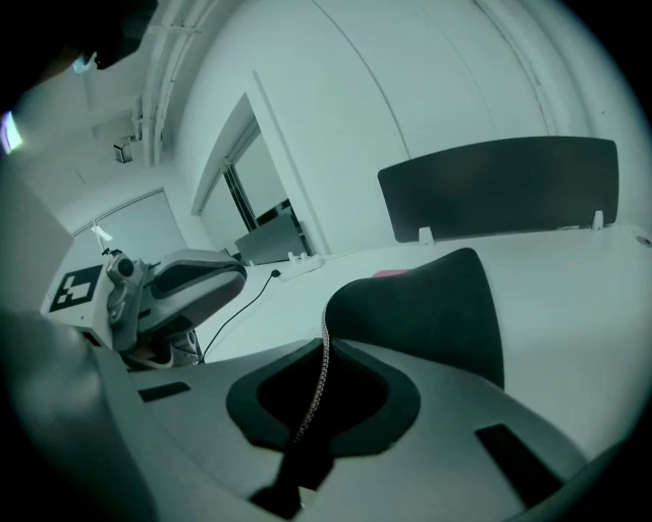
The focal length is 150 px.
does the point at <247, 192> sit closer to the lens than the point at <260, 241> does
No
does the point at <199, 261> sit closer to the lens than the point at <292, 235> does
Yes
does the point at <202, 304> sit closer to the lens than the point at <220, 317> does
Yes
